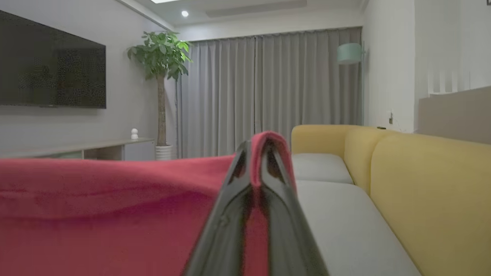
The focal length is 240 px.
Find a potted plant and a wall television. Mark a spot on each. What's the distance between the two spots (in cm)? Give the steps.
Potted plant: pixel (161, 59), depth: about 319.5 cm
Wall television: pixel (33, 64), depth: about 195.3 cm
Gap across the image: about 70.8 cm
Depth gap = 319.5 - 195.3 = 124.2 cm
Straight-line distance = sqrt(gap across the image^2 + depth gap^2) = sqrt(70.8^2 + 124.2^2) = 143.0 cm
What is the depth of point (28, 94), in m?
1.930
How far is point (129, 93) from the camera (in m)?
3.116
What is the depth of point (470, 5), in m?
1.378
